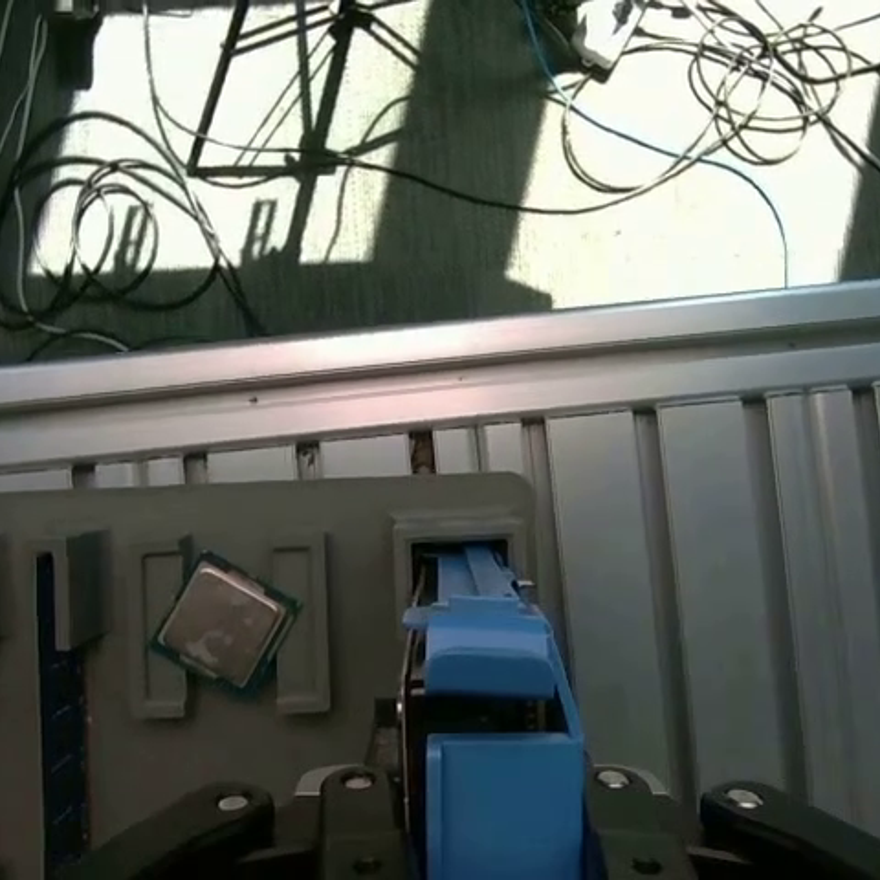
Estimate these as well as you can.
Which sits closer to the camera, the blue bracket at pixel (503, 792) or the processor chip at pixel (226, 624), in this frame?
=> It's the blue bracket.
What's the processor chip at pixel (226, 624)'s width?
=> 3.5 cm, roughly.
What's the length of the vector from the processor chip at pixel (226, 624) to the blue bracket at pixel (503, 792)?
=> Estimated: 15.0 cm.
